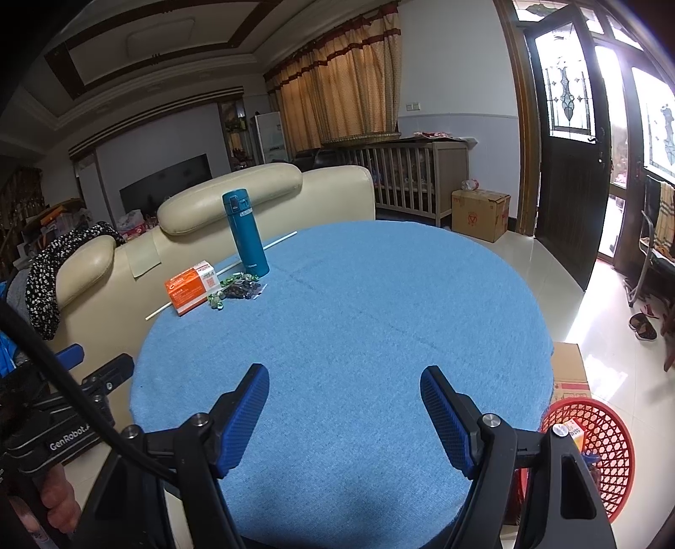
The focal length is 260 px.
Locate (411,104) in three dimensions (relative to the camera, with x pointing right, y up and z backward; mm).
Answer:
(769, 2117, -2199)

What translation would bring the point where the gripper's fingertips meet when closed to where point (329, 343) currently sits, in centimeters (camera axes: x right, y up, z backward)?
(-2.1, -3.6, -27.6)

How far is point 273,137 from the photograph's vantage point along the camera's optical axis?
3951 millimetres

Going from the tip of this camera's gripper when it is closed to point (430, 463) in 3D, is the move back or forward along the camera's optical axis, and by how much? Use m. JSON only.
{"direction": "forward", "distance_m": 0.093}

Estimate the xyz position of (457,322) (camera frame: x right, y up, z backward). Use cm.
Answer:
(19.0, -4.1, -39.6)

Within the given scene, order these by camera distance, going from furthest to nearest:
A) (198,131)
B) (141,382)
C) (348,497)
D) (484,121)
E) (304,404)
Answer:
(198,131)
(484,121)
(141,382)
(304,404)
(348,497)

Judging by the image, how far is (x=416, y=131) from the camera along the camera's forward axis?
2.361 meters

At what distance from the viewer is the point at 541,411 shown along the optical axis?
23.9cm

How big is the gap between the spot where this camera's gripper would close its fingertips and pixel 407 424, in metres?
0.194

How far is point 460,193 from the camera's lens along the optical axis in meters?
2.012

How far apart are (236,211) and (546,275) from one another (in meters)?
1.979

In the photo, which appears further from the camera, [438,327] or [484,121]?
[484,121]

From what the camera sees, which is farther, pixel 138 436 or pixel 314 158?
pixel 314 158

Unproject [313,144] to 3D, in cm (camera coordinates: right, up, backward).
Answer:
(-45.2, 244.9, -361.4)

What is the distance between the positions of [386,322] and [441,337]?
9.5 cm

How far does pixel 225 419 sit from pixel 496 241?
2433 millimetres

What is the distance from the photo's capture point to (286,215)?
34.96 inches

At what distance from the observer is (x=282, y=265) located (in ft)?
2.194

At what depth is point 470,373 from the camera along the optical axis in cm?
31.0

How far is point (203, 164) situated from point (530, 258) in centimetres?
473.6

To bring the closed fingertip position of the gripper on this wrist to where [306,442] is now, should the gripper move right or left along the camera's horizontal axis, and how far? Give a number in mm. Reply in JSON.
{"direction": "left", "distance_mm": 42}

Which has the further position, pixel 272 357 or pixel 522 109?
pixel 522 109

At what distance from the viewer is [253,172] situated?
783 millimetres

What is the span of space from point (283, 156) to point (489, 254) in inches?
183.21

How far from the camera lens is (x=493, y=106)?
62.23 inches

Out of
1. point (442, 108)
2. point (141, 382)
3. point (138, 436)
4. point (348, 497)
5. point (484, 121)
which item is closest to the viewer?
point (138, 436)

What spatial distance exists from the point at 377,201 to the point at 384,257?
2081 mm
